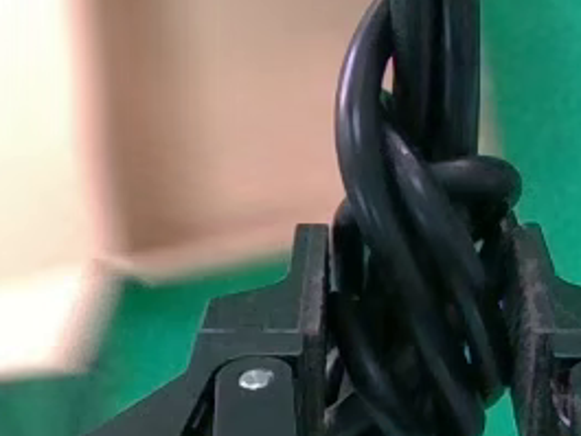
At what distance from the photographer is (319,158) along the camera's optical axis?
466mm

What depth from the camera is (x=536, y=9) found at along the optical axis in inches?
17.25

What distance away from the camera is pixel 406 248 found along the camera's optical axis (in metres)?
0.14

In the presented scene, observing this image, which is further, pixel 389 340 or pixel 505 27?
pixel 505 27

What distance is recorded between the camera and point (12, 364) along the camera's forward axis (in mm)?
505

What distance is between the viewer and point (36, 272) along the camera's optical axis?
49.8 centimetres

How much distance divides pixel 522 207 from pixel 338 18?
0.421 ft

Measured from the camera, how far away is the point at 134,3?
50.8 centimetres

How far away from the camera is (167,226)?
1.611 ft

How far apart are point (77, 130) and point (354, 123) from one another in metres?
0.35

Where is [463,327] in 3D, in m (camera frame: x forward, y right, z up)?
(0.150, 0.028, -0.018)

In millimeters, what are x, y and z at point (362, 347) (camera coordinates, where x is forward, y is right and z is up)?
(155, 12, -21)

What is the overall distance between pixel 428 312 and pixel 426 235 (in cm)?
1.2

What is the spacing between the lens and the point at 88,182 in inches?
18.47

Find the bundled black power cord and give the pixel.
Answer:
(419,185)

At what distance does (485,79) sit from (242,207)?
134mm
